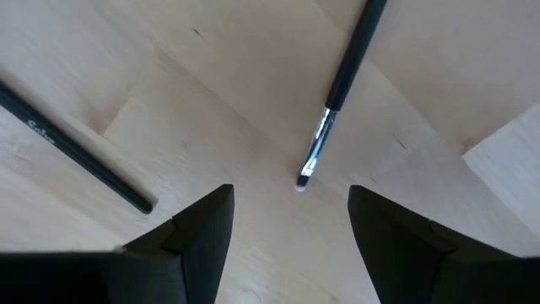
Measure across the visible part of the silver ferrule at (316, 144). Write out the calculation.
Real size: about 3.1 cm
Opposite edges: (304, 175), (331, 109)
Size in the image = sqrt((331 - 304)^2 + (175 - 109)^2) = 71 px
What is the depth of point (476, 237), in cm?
13.0
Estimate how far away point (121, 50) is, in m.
0.101
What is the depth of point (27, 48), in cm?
10.2
